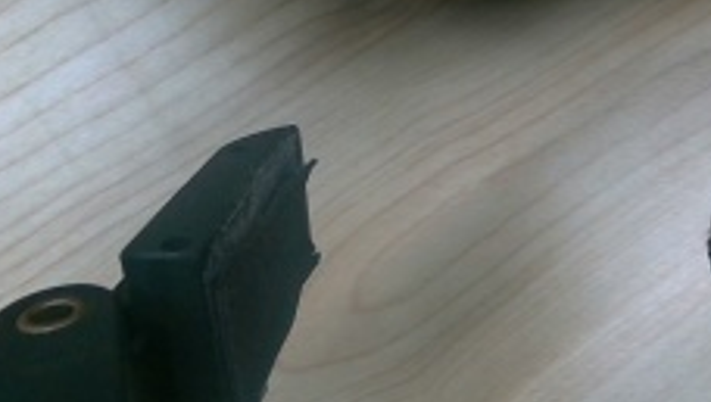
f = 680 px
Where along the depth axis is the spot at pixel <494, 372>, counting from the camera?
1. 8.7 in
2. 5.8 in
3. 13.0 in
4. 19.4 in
2.

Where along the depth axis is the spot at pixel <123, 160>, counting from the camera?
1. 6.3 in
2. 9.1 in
1.

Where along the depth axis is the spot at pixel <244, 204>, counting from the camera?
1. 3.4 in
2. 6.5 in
1.

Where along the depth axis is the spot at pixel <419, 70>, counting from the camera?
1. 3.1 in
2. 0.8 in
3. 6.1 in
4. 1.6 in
3.

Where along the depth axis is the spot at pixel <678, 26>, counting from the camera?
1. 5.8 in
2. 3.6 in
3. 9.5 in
1.

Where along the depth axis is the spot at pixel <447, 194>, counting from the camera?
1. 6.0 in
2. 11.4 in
1.

